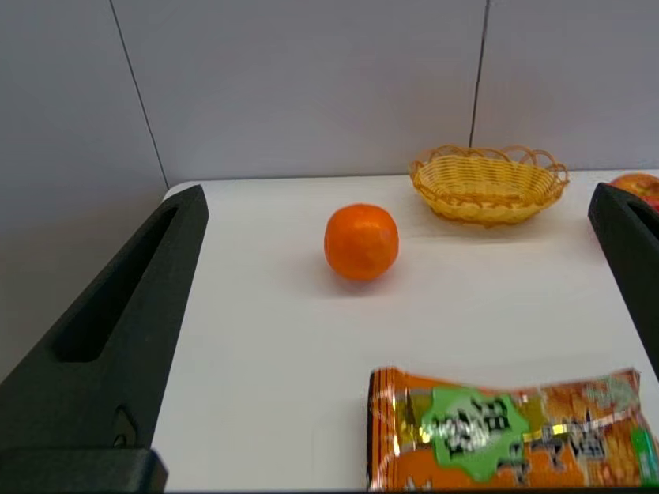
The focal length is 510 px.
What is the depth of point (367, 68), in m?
0.594
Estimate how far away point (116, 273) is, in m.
0.091
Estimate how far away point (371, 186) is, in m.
0.670
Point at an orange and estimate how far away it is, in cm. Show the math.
Location: (362, 240)
Opposite edges: (361, 203), (361, 281)
Size in pixels = 281 − 203 = 78 px
True size ≈ 7.8 cm
Depth = focal length × true size / size in pixels = 510 × 7.8 / 78 = 51.0 cm
